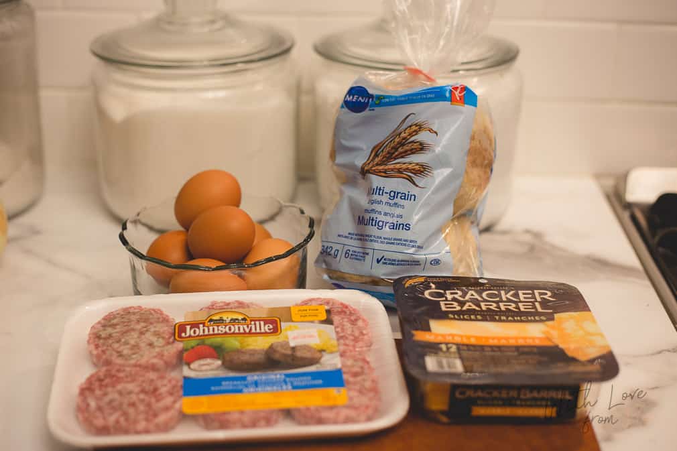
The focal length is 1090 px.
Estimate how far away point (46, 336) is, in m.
0.883
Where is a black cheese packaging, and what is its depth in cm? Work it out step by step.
Pixel: (499, 348)
Edges: (402, 330), (617, 369)
Span in pixels = sqrt((617 - 402)**2 + (369 - 330)**2) = 219 px
Real span ~ 15.4 cm
Depth = focal length * real span / span in pixels = 1090 * 15.4 / 219 = 76.6 cm
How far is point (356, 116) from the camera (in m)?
0.900
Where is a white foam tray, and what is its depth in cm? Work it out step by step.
Pixel: (188, 428)
Edges: (55, 376), (399, 366)
Span in pixels = sqrt((399 - 55)**2 + (376 - 366)**2) = 344 px
Real span ~ 24.4 cm
Depth = focal length * real span / span in pixels = 1090 * 24.4 / 344 = 77.3 cm
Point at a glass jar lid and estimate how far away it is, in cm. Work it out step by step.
Pixel: (389, 55)
Edges: (314, 47), (517, 55)
Span in pixels = sqrt((517 - 314)**2 + (55 - 47)**2) = 203 px
Real span ~ 18.7 cm
Depth = focal length * real span / span in pixels = 1090 * 18.7 / 203 = 100.4 cm
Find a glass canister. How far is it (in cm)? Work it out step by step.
Pixel: (386, 57)
Edges: (313, 77), (518, 116)
Span in pixels = sqrt((518 - 313)**2 + (116 - 77)**2) = 209 px
Real span ~ 19.4 cm
Depth = focal length * real span / span in pixels = 1090 * 19.4 / 209 = 101.2 cm
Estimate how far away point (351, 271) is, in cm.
88.8
